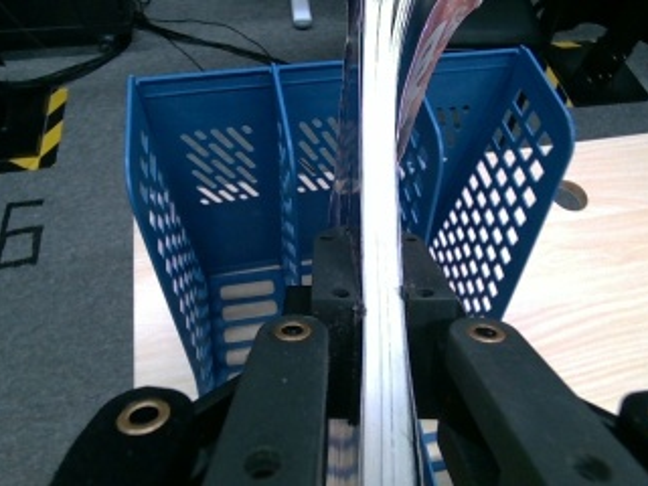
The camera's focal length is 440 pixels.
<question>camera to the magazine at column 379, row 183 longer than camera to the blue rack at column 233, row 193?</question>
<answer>no</answer>
